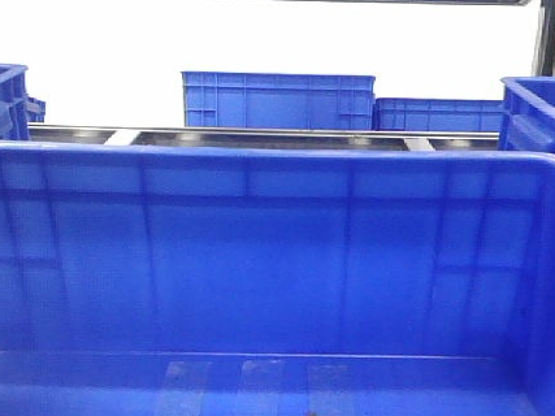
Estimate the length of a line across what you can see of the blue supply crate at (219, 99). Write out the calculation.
Real size ≈ 36.3 cm
Opposite edges: (184, 98), (373, 103)
Apparent size = √((373 − 184)² + (103 − 98)²) = 189 px
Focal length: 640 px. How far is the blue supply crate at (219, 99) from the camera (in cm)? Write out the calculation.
Depth = focal length × real size ÷ apparent size = 640 × 36.3 ÷ 189 = 122.9 cm
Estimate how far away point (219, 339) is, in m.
0.470
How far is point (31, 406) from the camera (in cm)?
42.1
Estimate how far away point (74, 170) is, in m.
0.412
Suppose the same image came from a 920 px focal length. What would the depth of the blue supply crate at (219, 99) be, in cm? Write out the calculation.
Depth = focal length × real size ÷ apparent size = 920 × 36.3 ÷ 189 = 176.7 cm
